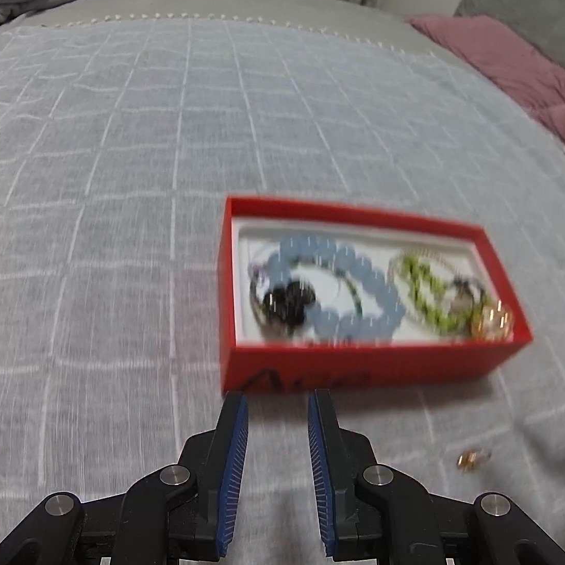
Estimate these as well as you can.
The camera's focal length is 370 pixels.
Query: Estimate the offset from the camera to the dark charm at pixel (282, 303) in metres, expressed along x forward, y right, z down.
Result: (0.190, 0.000, 0.005)
